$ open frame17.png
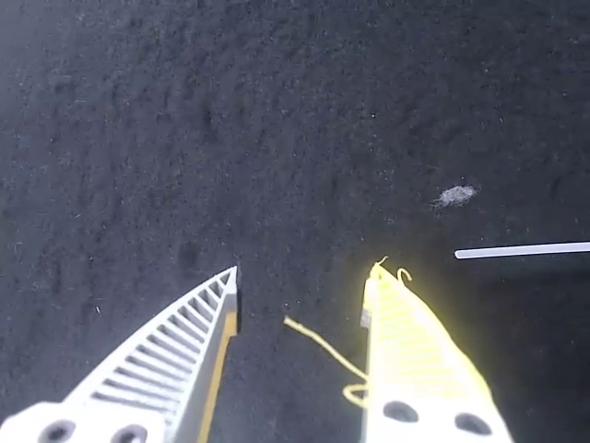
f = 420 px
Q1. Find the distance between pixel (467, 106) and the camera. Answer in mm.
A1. ~188 millimetres.

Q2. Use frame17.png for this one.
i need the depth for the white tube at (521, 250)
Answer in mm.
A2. ~165 millimetres.

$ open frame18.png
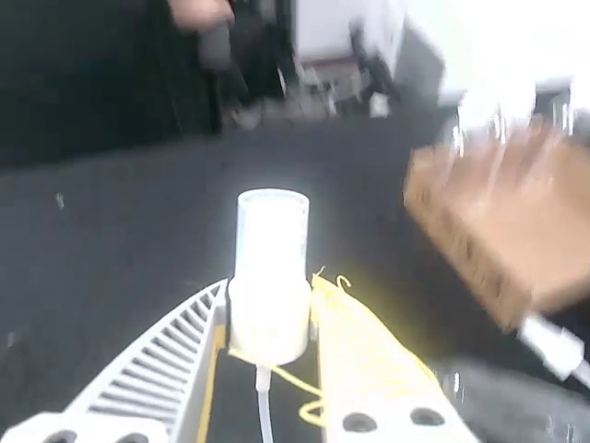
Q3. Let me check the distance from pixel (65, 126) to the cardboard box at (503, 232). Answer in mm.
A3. ~691 millimetres.

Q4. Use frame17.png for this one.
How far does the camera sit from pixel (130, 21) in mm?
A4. ~277 millimetres.

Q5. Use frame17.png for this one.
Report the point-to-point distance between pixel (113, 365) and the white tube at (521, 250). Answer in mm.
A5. ~151 millimetres.

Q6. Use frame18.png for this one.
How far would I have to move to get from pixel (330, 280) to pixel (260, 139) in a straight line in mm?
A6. ~225 millimetres.

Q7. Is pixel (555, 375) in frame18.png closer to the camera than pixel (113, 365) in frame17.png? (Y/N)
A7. N.

